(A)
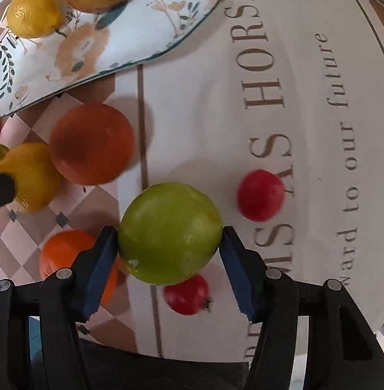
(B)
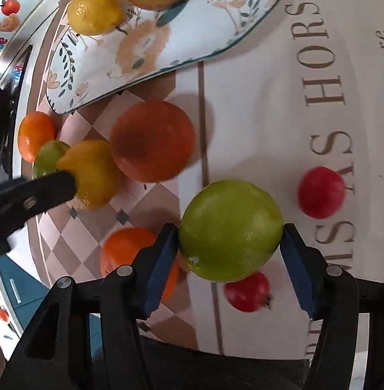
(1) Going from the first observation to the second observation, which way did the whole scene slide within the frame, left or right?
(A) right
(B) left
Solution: A
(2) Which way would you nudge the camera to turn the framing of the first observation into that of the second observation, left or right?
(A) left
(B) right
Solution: A
